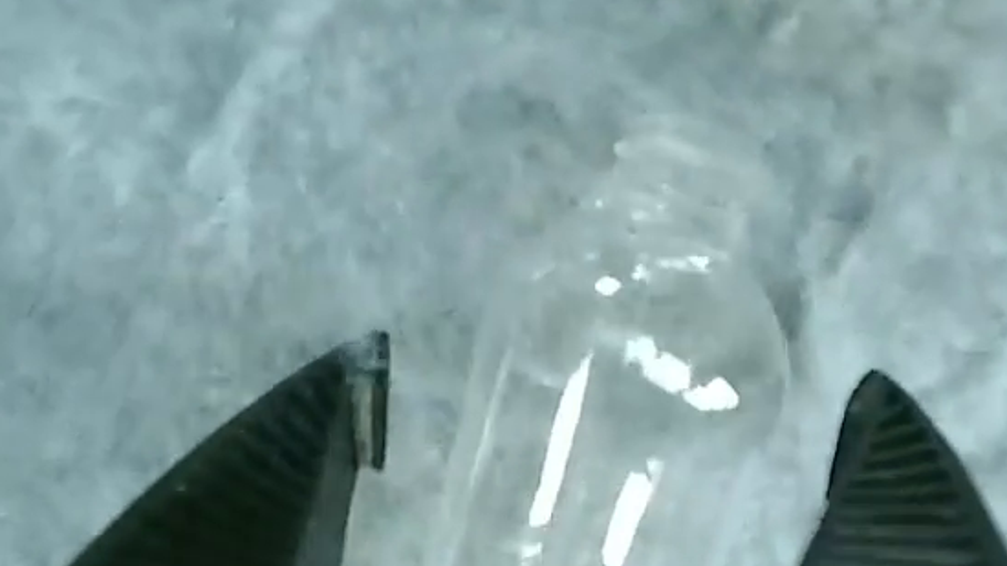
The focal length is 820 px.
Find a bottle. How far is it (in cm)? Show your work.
Pixel: (623, 403)
Endpoints: (474, 354), (773, 425)
Span in pixels = sqrt((773 - 474)^2 + (425 - 354)^2) = 307 px
Real span: about 5.2 cm
Depth = focal length * real span / span in pixels = 820 * 5.2 / 307 = 13.9 cm
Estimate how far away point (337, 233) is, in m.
0.130
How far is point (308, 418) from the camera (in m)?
0.102
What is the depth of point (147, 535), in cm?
8.1
